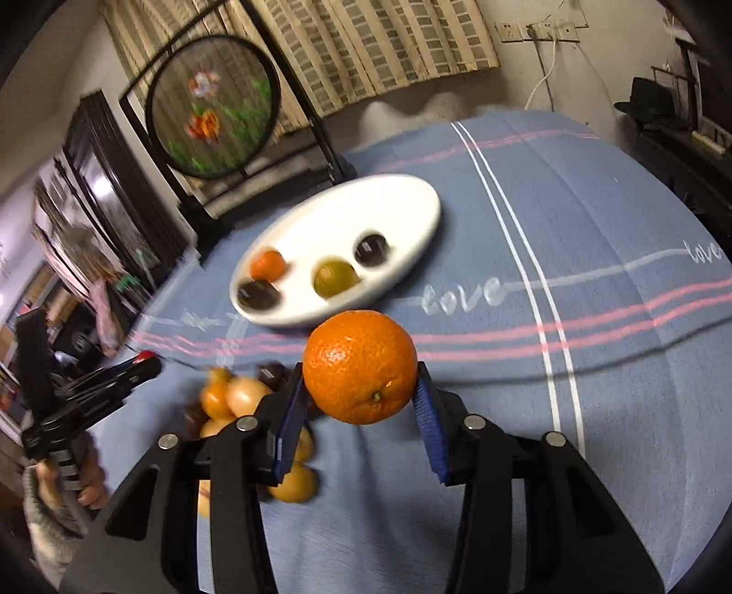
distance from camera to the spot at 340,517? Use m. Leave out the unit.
0.126

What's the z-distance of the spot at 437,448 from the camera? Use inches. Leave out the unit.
2.9

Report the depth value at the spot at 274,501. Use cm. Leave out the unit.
14.8

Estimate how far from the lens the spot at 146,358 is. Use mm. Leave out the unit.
204

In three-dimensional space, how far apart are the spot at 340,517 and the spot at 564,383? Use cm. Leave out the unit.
15.0

